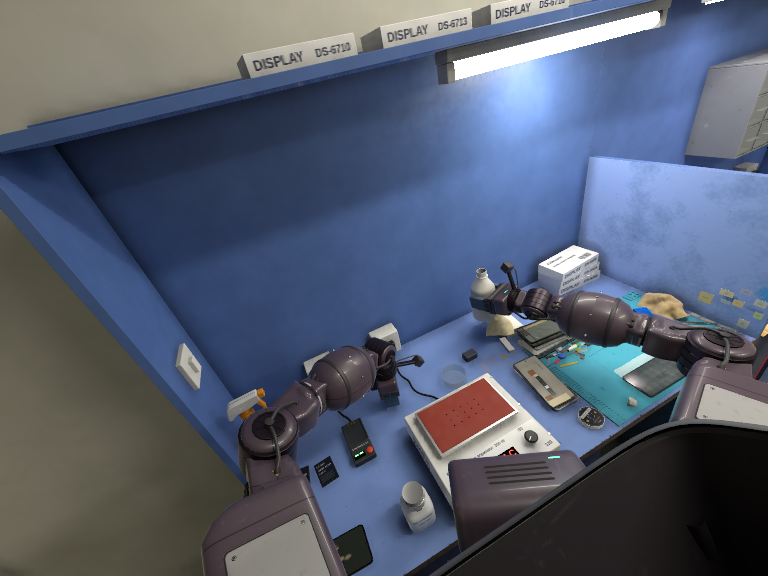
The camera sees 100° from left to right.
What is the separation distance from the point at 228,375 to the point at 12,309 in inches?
17.98

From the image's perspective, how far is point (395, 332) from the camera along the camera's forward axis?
1028mm

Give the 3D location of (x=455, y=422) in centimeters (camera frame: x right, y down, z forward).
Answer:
(16.7, 31.5, 75.9)

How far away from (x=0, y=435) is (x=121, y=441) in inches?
9.22

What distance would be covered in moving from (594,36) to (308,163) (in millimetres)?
743

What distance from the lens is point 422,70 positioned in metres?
0.769

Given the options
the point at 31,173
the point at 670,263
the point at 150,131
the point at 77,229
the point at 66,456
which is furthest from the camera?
the point at 670,263

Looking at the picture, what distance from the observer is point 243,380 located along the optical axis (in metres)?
0.941

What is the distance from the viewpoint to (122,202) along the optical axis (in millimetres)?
649

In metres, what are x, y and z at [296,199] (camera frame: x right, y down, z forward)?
(-0.211, -0.213, 0.781)

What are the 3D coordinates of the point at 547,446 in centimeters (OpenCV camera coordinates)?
(34.8, 33.8, 69.0)

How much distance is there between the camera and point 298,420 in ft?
1.952

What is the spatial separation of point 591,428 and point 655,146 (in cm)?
110.9

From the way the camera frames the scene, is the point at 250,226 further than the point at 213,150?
Yes

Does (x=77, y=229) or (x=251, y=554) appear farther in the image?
(x=77, y=229)

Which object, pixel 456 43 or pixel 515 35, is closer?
pixel 456 43

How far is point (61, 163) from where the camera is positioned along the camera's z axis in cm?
57.5

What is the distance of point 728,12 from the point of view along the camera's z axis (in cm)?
107.5

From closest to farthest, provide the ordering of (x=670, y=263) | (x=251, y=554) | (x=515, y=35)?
(x=251, y=554) → (x=515, y=35) → (x=670, y=263)

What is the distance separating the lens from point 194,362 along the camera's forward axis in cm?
72.2

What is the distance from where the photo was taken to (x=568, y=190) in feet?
3.726

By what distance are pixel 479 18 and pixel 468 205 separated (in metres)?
0.450

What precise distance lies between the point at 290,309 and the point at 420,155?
0.546 m
